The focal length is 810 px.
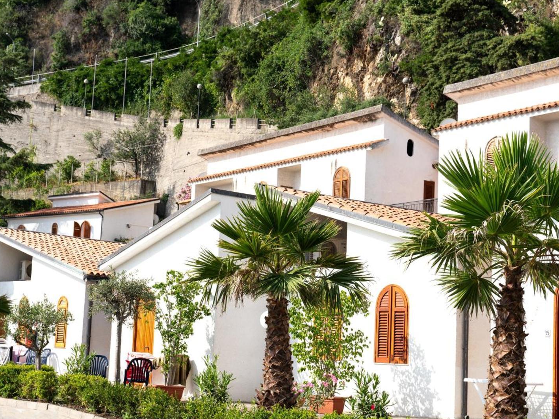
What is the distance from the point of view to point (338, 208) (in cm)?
1675

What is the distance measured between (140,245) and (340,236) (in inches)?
205

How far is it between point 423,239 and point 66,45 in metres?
71.7

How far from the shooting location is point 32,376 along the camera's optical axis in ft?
58.1

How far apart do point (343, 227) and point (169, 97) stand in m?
45.5

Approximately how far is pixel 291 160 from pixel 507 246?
19.8 m

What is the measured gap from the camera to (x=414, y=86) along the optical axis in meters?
40.9

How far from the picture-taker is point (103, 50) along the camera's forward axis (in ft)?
244

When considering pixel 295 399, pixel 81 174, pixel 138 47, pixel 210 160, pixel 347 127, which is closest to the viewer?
pixel 295 399

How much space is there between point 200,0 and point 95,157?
20.1 meters

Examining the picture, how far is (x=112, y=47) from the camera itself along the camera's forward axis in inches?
2903

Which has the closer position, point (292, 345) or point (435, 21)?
point (292, 345)

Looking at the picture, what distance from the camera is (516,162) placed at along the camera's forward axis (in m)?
10.1

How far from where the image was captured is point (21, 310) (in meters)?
19.5

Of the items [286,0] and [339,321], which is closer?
[339,321]

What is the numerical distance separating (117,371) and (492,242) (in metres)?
10.2

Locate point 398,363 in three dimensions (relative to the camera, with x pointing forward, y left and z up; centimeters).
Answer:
(1555, -230, -298)

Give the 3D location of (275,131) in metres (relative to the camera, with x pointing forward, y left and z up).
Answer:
(30.54, 0.16, 2.94)

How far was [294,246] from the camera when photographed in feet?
43.2

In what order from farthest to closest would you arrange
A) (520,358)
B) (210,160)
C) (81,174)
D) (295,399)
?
(81,174)
(210,160)
(295,399)
(520,358)

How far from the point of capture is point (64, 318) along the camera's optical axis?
20.6 meters

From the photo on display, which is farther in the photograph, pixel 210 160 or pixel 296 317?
pixel 210 160

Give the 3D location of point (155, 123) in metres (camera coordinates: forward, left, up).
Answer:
(55.84, 8.63, 5.99)
